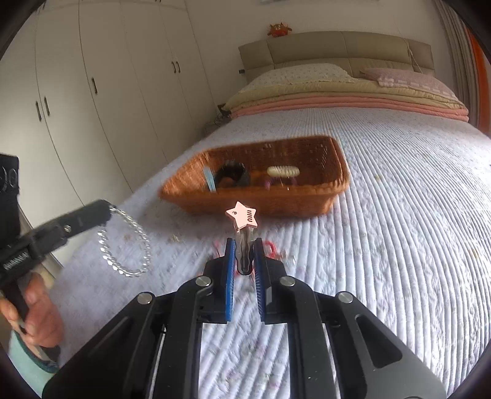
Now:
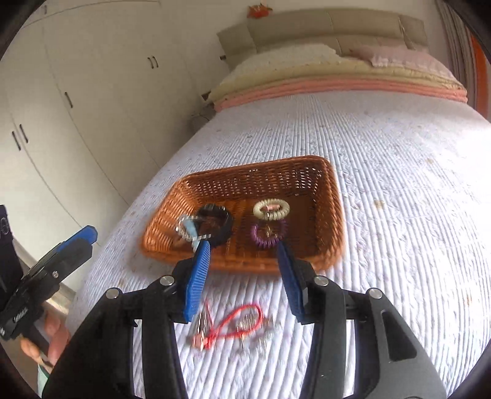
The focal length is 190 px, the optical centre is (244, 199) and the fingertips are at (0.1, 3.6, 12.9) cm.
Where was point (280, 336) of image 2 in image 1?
[294, 271]
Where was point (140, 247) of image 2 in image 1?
[160, 195]
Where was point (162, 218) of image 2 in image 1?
[182, 175]
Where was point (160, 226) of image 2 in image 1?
[179, 181]
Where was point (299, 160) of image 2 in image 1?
[309, 138]
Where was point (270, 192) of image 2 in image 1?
[282, 163]
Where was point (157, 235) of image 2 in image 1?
[176, 188]
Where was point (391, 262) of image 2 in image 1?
[393, 215]
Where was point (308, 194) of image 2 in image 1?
[316, 167]
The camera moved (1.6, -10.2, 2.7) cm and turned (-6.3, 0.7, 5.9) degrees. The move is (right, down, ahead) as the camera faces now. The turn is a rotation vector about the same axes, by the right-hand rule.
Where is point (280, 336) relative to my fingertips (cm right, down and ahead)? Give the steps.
In image 1: (294, 271)
Lens distortion: too large to triangulate
Depth ≈ 16.8 cm
Right of the camera ≈ 4.0 cm
Down from the camera ≈ 15.3 cm
From the fingertips = (right, down, depth) - fingertips = (4.0, 15.3, 16.8) - (0.1, 3.6, 12.9) = (3.9, 11.7, 3.9) cm
If I closed now, would that point be between the fingertips? no
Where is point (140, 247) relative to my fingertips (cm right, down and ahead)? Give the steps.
In image 1: (160, 195)
Lens distortion: too large to triangulate
Depth ≈ 25.9 cm
Right of the camera ≈ -16.3 cm
Down from the camera ≈ 7.5 cm
From the fingertips = (right, down, depth) - fingertips = (-16.3, 7.5, 25.9) - (0.1, 3.6, 12.9) = (-16.4, 3.9, 13.0) cm
If I closed now, would that point be between the fingertips? no
